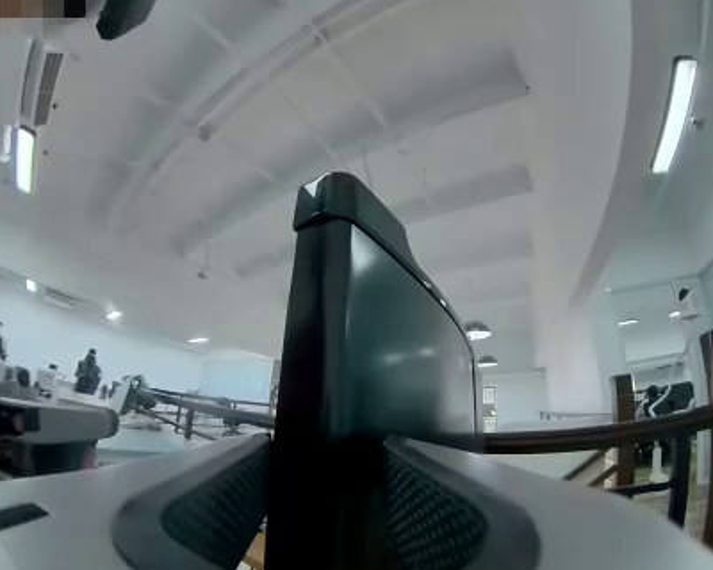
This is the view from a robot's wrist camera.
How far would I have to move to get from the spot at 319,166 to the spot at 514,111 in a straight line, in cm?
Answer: about 220.0cm
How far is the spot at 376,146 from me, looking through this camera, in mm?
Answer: about 2687mm
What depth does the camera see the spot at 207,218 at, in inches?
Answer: about 148.9in
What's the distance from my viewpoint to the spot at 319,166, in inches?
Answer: about 118.5in
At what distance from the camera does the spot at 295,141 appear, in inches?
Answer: about 107.7in
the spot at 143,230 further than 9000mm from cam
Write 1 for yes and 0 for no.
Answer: 0
